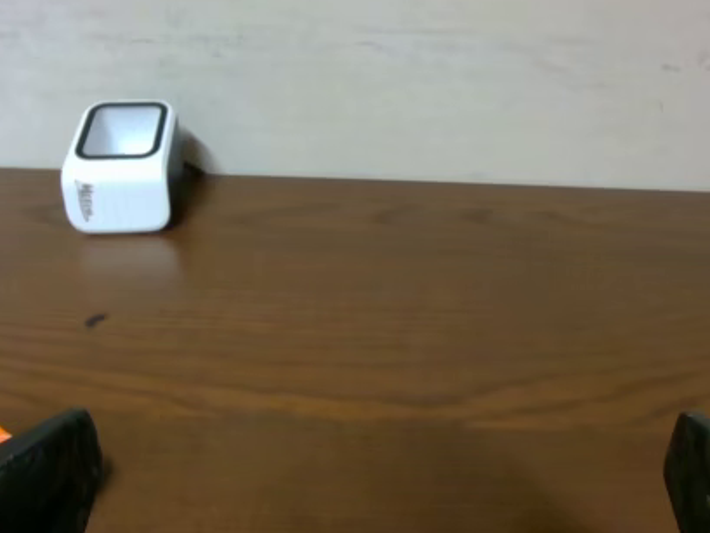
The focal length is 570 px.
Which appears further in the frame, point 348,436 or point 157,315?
point 157,315

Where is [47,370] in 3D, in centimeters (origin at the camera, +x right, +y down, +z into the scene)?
(-19.0, 6.4, 35.6)

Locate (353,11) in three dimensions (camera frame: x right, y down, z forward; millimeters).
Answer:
(-1, -242, 528)

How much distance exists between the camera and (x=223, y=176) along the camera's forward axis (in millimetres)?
617

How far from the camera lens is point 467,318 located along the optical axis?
1.324ft

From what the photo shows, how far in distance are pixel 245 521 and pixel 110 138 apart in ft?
1.238

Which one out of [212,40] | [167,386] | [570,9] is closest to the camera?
[167,386]

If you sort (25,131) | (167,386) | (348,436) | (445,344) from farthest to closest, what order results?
1. (25,131)
2. (445,344)
3. (167,386)
4. (348,436)

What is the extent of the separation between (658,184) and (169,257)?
1.654 ft

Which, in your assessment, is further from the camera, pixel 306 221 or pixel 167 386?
pixel 306 221

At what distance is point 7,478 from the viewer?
0.077m

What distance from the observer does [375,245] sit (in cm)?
49.2

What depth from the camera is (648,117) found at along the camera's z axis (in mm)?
557

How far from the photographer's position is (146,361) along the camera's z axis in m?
0.364

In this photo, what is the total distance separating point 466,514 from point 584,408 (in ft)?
0.349

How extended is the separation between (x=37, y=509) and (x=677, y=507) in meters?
0.098

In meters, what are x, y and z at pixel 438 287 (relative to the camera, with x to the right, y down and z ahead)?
(0.065, 0.016, 0.436)

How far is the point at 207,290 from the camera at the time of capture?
431 millimetres

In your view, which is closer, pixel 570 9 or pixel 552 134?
pixel 570 9

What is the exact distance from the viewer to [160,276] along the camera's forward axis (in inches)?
17.60

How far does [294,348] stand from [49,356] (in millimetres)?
156

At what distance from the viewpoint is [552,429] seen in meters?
0.315

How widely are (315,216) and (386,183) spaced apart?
10.9cm
